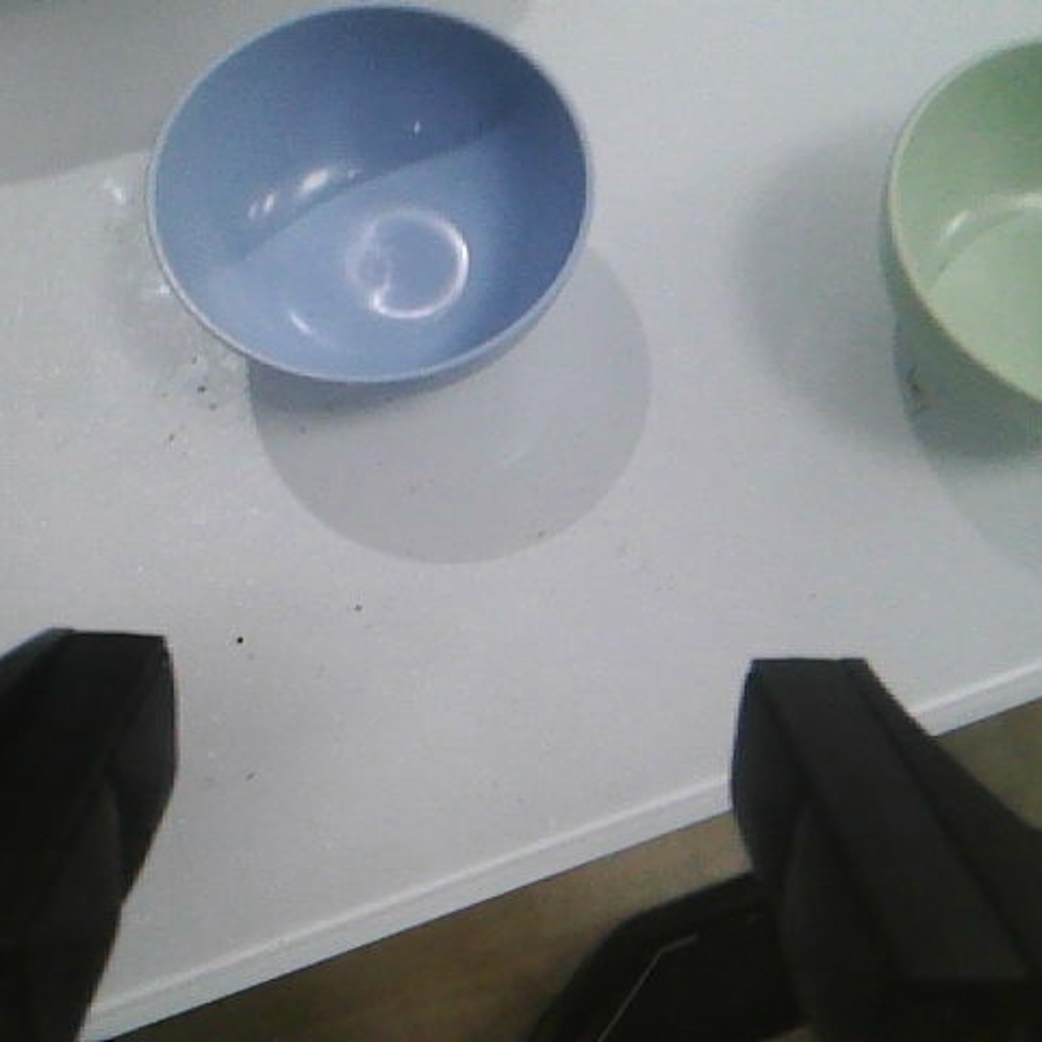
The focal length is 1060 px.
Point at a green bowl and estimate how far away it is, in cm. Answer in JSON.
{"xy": [1025, 174], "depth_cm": 36.3}
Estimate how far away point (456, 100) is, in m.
0.361
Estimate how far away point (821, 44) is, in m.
0.398
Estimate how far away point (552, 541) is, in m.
0.341
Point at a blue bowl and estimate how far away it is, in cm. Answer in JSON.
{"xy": [370, 183], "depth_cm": 37.9}
